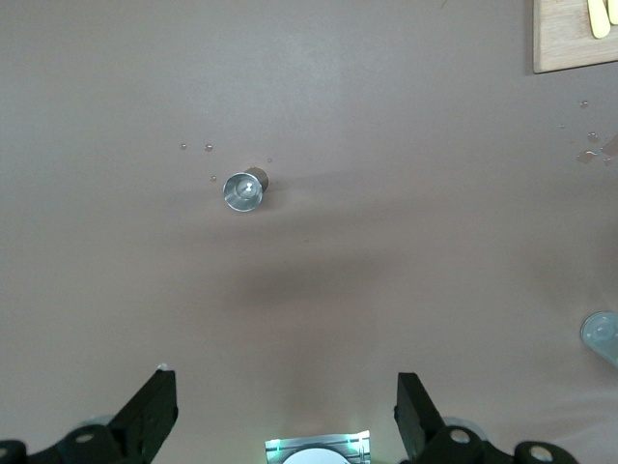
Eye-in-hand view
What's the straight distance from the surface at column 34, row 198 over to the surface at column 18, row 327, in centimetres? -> The distance from the surface at column 34, row 198 to the surface at column 18, row 327 is 22.6 centimetres.
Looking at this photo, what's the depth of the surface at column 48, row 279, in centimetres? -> Measured from the camera, the surface at column 48, row 279 is 60.1 centimetres away.
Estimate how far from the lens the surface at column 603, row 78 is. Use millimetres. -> The surface at column 603, row 78 is at a depth of 544 millimetres.
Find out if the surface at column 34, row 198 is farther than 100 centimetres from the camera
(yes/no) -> No.
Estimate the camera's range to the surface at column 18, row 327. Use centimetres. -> The surface at column 18, row 327 has a depth from the camera of 62.0 centimetres.
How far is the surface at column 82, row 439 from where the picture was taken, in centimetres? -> From where the picture was taken, the surface at column 82, row 439 is about 10.1 centimetres away.
